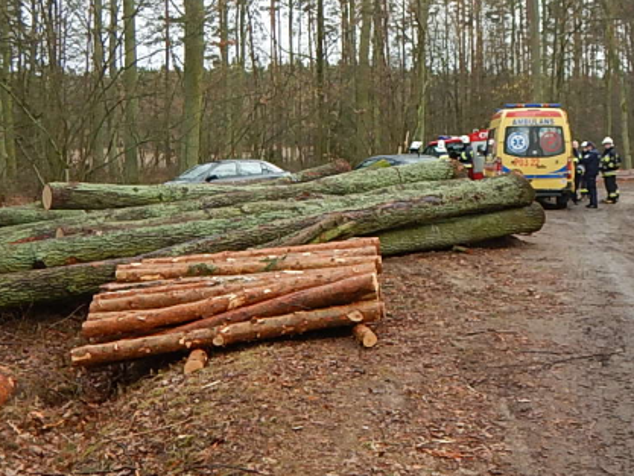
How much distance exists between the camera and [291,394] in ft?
18.2

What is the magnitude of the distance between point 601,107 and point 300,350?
3797cm

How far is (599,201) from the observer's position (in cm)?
2015

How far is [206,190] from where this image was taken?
12454 millimetres

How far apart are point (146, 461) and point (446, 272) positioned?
216 inches

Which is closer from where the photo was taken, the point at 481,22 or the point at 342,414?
the point at 342,414

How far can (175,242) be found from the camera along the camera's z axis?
9.30 metres

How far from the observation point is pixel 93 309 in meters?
7.28

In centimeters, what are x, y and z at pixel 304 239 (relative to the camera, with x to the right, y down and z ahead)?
(-11, 1, 912)

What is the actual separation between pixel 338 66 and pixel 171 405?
26.1m

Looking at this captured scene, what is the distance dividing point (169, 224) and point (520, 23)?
103 ft

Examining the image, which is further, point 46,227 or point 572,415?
point 46,227

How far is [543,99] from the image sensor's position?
22492mm

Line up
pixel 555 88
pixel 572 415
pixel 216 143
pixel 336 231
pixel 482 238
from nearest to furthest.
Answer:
pixel 572 415
pixel 336 231
pixel 482 238
pixel 216 143
pixel 555 88

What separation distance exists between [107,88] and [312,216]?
8.12m

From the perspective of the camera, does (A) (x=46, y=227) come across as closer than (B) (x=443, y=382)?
No

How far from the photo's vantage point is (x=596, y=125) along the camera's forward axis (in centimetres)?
3971

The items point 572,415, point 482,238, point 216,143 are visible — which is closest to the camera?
point 572,415

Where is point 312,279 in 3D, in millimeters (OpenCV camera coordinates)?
(-14, 380, 7140)

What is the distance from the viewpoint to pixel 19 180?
22.8 metres

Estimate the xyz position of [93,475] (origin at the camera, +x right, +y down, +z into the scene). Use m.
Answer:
(-1.33, 1.45, 5.00)

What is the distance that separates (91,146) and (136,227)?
26.3 feet

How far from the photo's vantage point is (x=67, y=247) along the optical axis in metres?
8.77
